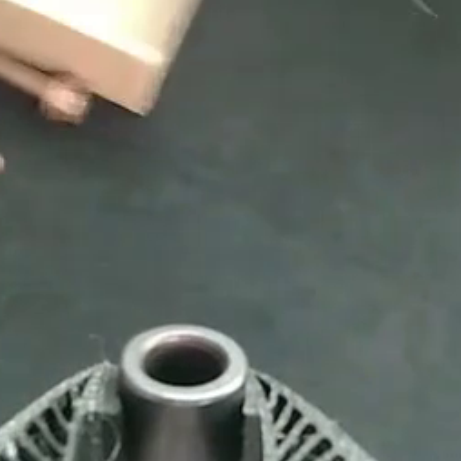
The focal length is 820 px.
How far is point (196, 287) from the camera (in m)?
0.337
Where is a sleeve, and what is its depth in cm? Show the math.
Location: (178, 441)
Opposite edges: (124, 451), (244, 452)
Size in pixels = √((244 - 124)² + (452 - 451)²) = 120 px
Real size ≈ 1.8 cm
Depth = focal length × real size / size in pixels = 820 × 1.8 / 120 = 12.3 cm
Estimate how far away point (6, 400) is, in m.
0.305
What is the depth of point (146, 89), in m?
0.333
